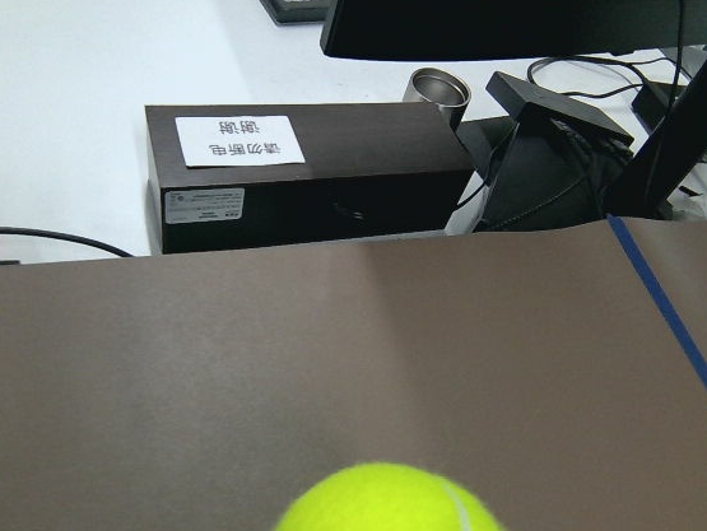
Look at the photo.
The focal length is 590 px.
1. Given the spot at pixel [263, 269] and the black box at [301, 172], return the one farther from the camera.
the black box at [301, 172]
2. I need to know: is the spot at pixel [158, 438] over 160 millimeters from the camera? Write 1 for yes and 0 for no.
1
3. Please compute the straight-line distance between the black box at [301, 172] and the spot at pixel [359, 420]. Roughly is fine.
approximately 188 millimeters
